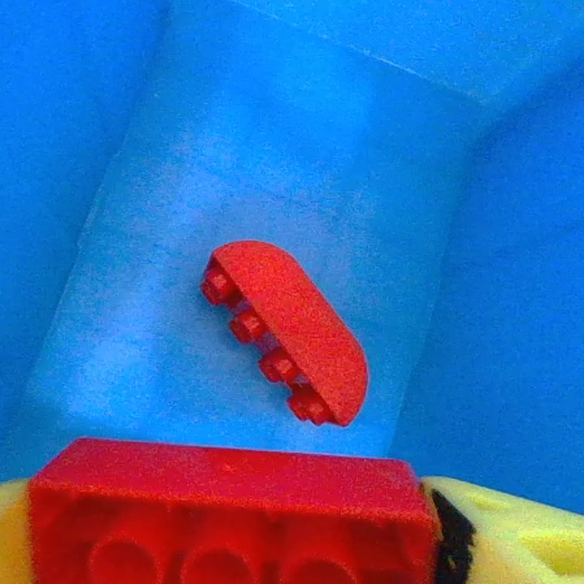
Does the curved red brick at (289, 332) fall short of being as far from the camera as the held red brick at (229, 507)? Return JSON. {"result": "no"}
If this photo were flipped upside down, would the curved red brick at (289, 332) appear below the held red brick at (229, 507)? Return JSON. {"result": "yes"}
